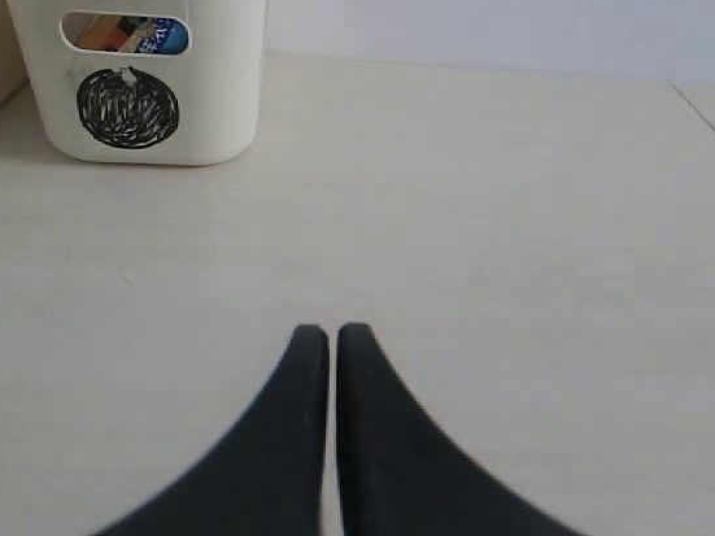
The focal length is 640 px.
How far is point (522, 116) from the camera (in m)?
0.587
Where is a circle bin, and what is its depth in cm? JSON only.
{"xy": [129, 109], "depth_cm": 43.8}
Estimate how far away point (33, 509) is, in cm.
26.7
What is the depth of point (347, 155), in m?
0.508
